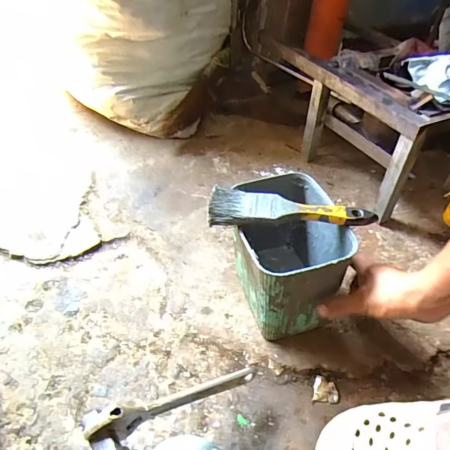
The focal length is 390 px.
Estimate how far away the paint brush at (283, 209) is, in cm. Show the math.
Edge pixels: (208, 213), (375, 213)
True size parallel to the image plane ≈ 19.2 cm
Size in the image = 375 - 208 = 167 px
Depth = focal length × true size / size in the image = 390 × 19.2 / 167 = 44.8 cm
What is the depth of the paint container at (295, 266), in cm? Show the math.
Edge pixels: (294, 171), (294, 335)
True size parallel to the image plane ≈ 21.7 cm
Size in the image = 335 - 171 = 164 px
Depth = focal length × true size / size in the image = 390 × 21.7 / 164 = 51.6 cm
